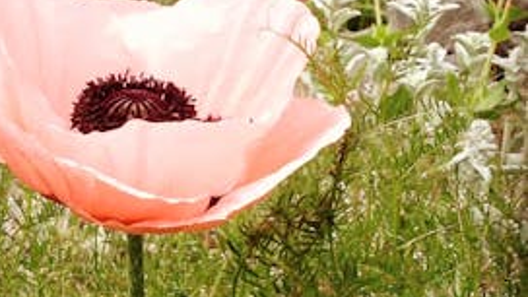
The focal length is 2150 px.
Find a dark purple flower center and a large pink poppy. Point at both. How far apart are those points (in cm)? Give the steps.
Dark purple flower center: pixel (129, 101), depth: about 69.6 cm
Large pink poppy: pixel (146, 101), depth: about 69.7 cm
Difference across the image: about 0.6 cm
Depth difference = 69.7 - 69.6 = 0.1 cm
Distance = sqrt(difference across the image^2 + depth difference^2) = sqrt(0.6^2 + 0.1^2) = 0.6 cm
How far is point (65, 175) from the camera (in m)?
0.634
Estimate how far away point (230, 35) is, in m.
0.717
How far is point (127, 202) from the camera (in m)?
0.629
